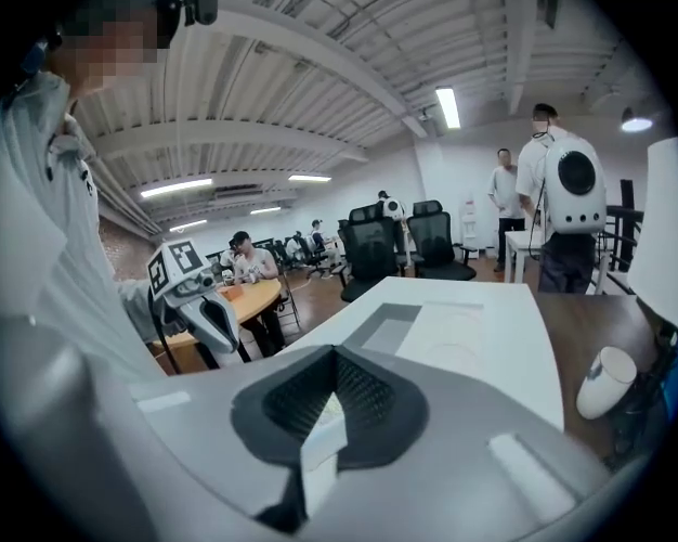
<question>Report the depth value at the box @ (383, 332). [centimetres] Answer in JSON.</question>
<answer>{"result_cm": 40.5}</answer>
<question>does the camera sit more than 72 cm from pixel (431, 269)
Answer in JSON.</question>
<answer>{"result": true}</answer>
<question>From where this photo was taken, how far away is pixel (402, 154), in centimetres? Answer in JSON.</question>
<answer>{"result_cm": 327.2}</answer>
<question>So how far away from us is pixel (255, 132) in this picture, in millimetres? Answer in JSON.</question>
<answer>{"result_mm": 1994}</answer>
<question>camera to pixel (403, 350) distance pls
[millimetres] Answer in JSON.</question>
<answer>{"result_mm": 247}</answer>
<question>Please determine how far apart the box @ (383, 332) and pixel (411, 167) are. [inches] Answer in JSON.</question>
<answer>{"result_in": 164.1}</answer>
